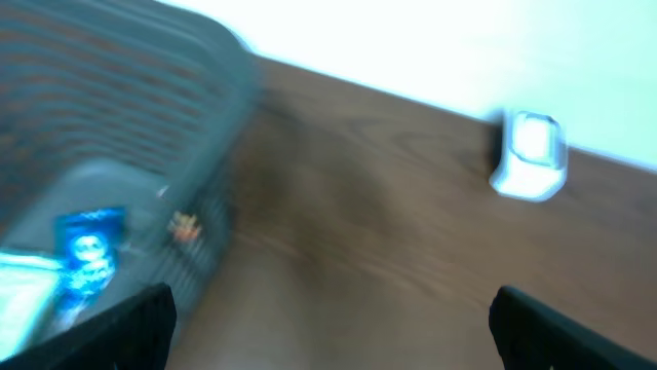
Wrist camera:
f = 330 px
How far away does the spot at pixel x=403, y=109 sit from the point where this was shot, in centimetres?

Looks like 62 centimetres.

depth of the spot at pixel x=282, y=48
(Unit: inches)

Roughly 24 inches from the viewpoint.

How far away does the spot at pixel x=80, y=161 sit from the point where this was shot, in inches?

Close to 17 inches.

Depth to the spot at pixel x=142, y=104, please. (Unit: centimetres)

34 centimetres or so.

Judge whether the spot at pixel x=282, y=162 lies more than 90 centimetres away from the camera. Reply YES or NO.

NO

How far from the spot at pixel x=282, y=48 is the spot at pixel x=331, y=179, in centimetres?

Roughly 27 centimetres.

